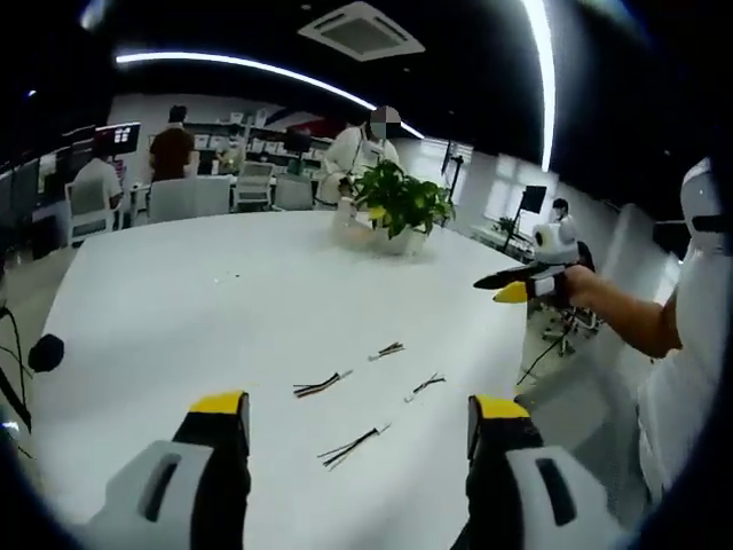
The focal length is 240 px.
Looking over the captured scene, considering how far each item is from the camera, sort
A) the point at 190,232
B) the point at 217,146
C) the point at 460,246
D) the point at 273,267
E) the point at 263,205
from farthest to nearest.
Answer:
the point at 217,146 > the point at 263,205 > the point at 460,246 > the point at 190,232 > the point at 273,267

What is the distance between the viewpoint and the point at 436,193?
0.759 m

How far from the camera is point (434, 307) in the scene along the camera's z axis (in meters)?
0.571

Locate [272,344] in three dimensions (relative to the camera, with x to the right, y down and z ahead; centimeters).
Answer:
(-14.2, 9.3, 34.3)

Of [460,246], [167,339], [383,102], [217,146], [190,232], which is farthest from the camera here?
[383,102]

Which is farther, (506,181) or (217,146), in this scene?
(506,181)

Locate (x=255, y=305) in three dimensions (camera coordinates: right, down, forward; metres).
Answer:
(-0.204, 0.041, 0.421)

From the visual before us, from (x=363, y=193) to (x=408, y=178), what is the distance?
0.570ft

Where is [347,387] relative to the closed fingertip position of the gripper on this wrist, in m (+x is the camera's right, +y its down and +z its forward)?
(-0.021, 0.090, 0.180)

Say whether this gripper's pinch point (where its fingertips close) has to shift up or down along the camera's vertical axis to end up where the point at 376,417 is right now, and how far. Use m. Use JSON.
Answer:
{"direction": "down", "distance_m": 0.116}

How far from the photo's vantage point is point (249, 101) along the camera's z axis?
148.28 inches

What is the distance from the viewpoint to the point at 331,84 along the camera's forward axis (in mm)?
3319

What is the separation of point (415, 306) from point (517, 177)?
523.7 cm

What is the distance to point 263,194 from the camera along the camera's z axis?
8.846 feet

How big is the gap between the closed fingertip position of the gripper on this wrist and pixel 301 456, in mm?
162

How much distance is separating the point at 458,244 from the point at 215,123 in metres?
5.277

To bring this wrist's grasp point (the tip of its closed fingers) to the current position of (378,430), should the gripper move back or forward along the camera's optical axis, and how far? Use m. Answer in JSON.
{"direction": "forward", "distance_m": 0.127}

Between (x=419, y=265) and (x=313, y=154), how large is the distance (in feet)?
17.193

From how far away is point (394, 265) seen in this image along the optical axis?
778 mm

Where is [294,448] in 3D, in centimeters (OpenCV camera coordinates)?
(-7.4, 17.5, 20.6)

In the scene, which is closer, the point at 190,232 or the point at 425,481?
the point at 425,481

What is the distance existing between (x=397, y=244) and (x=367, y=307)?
0.405 meters

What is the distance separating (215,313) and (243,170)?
8.854ft

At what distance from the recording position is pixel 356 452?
0.219m

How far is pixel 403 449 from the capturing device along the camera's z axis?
0.755 feet

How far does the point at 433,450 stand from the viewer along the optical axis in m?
0.232

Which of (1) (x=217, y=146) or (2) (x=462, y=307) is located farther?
(1) (x=217, y=146)
